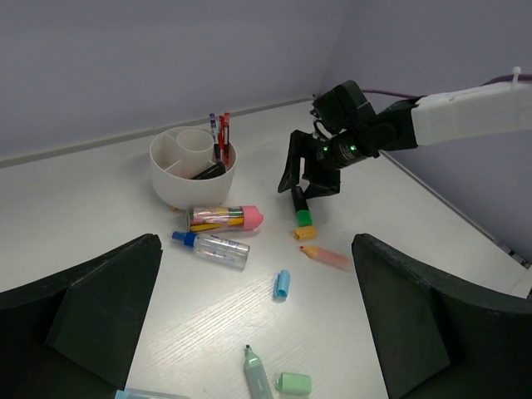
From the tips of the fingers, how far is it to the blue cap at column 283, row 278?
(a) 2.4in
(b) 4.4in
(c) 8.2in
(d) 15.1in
d

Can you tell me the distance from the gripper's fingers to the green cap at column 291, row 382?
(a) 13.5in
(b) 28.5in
a

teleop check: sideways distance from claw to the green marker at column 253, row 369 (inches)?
0.5in left.

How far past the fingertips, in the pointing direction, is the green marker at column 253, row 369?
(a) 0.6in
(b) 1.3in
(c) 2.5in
a

